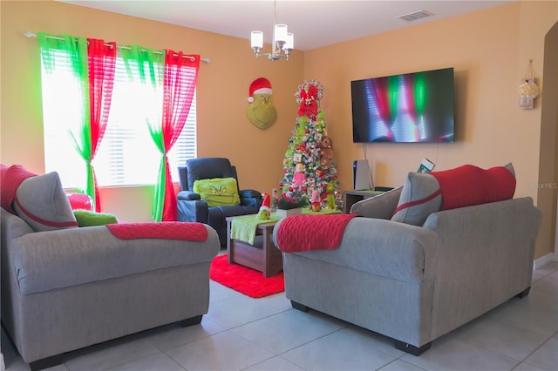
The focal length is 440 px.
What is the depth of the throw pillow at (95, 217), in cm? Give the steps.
Edge pixels: (75, 218), (117, 218)
Physical span ≈ 24.6 cm
Span in pixels = 117 - 75 = 42 px
Depth = focal length × physical span / span in pixels = 440 × 24.6 / 42 = 257.7 cm
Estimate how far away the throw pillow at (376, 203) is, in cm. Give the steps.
Edge pixels: (350, 212), (400, 193)
Physical span ≈ 34.0 cm
Span in pixels = √((400 - 350)² + (212 - 193)²) = 53 px
Depth = focal length × physical span / span in pixels = 440 × 34.0 / 53 = 282.3 cm
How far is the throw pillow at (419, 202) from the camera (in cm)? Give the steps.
Edge pixels: (430, 173), (411, 225)
Physical span ≈ 31.1 cm
Span in pixels = √((430 - 411)² + (225 - 173)²) = 55 px
Depth = focal length × physical span / span in pixels = 440 × 31.1 / 55 = 248.8 cm
